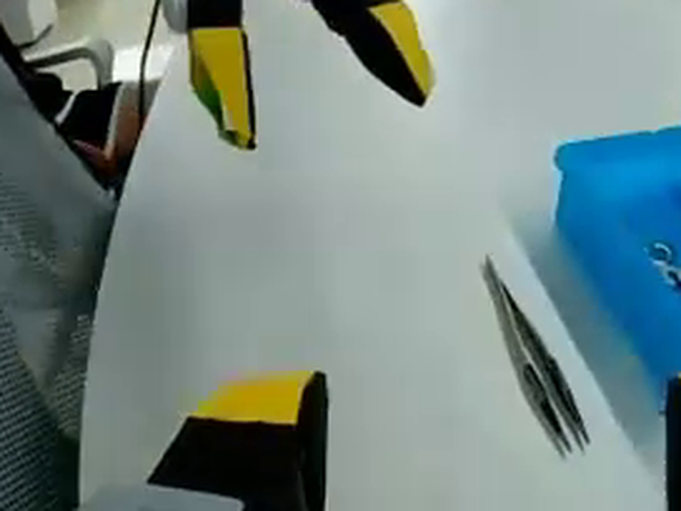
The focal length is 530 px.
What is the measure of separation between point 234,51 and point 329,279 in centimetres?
14.2

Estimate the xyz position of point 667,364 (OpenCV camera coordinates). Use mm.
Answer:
(148, 59, 213)

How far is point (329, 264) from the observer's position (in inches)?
12.37

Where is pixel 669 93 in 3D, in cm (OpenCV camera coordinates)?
(30.4, -14.5, 40.6)

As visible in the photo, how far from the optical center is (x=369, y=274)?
1.001 feet

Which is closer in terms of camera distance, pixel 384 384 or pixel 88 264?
pixel 384 384

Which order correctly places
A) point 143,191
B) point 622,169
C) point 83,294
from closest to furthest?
1. point 622,169
2. point 83,294
3. point 143,191

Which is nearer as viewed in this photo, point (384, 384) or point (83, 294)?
point (384, 384)

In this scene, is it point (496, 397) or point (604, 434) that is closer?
point (604, 434)

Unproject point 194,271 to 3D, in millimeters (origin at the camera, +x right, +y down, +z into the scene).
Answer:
(-91, 13, 320)

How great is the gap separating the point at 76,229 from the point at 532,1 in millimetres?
591

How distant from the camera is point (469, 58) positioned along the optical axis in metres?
0.482

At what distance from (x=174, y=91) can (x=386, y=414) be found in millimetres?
383

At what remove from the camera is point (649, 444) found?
20.5cm

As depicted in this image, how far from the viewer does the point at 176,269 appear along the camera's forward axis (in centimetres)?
32.3

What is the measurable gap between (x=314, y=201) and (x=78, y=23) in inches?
129.72

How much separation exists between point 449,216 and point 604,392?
0.490 feet

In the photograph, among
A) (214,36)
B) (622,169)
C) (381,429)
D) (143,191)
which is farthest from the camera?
(143,191)

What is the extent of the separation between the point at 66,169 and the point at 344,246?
20.3 cm

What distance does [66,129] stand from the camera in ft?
2.818

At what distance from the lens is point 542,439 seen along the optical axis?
22.0 cm

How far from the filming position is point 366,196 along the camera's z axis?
0.352 m

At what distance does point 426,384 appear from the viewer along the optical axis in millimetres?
251
